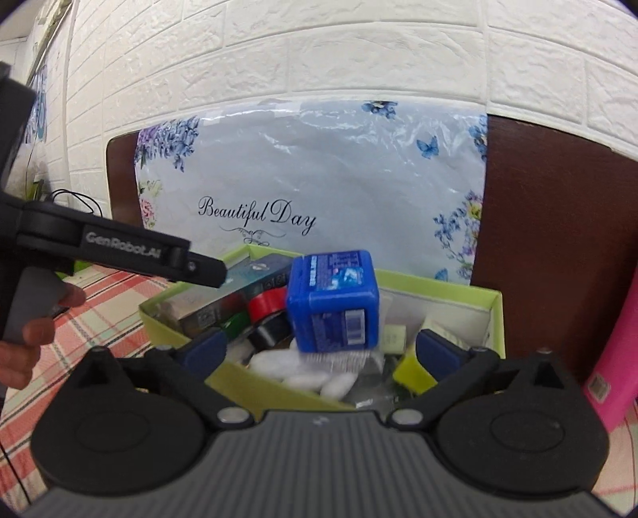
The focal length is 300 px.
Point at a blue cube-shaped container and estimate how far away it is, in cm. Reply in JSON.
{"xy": [333, 290], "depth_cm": 18.0}
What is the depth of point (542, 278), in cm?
21.1
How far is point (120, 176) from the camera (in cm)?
45.1
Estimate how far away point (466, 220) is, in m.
0.231
